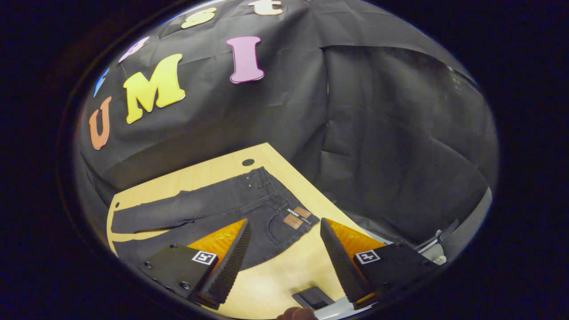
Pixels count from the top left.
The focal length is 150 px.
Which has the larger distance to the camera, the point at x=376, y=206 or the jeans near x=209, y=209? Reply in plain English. The more distant is the point at x=376, y=206.
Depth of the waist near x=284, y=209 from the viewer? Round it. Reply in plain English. 0.30 metres or so.
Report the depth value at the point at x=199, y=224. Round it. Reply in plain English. About 0.28 metres.
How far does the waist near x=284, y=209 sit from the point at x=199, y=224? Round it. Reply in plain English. About 0.22 metres, straight-line.
